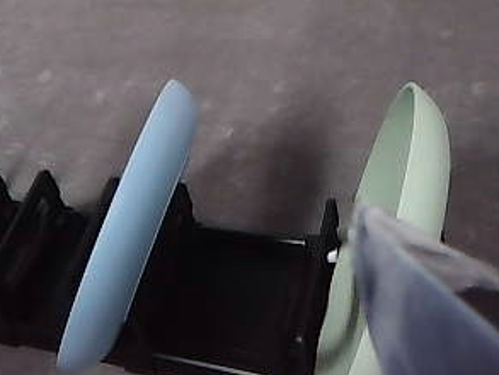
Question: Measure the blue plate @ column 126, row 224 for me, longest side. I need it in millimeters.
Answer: 177 millimeters

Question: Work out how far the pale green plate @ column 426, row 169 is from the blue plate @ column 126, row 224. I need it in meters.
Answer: 0.156 meters

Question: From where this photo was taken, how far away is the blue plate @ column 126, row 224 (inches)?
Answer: 16.2 inches

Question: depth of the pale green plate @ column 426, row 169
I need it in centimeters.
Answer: 36.9 centimeters

